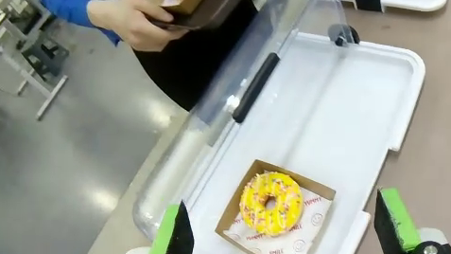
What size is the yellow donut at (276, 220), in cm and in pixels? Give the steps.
Physical size ≈ 9.2 cm
Edges: (270, 172), (270, 235)
Size in pixels = 235 − 172 = 63 px
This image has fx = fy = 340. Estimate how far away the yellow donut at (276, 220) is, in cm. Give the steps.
Distance = focal length × physical size / size in pixels = 340 × 9.2 / 63 = 49.7 cm
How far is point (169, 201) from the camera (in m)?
0.354
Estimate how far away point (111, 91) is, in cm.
242.6
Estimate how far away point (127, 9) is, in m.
0.521
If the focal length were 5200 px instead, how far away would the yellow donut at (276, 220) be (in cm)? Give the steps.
Distance = focal length × physical size / size in pixels = 5200 × 9.2 / 63 = 759.4 cm
